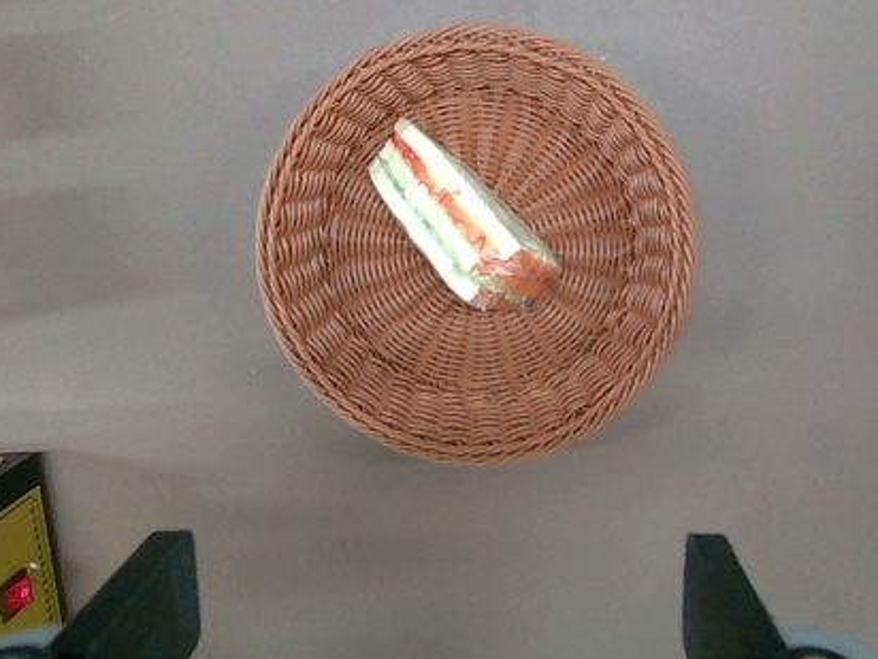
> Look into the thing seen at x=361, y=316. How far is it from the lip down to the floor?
46 millimetres
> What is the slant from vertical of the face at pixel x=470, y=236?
48 deg
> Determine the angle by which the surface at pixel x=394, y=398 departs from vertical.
38 deg
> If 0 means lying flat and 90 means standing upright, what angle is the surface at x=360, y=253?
1 deg
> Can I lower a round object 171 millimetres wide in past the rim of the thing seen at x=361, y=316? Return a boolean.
true
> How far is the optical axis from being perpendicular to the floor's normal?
77 deg
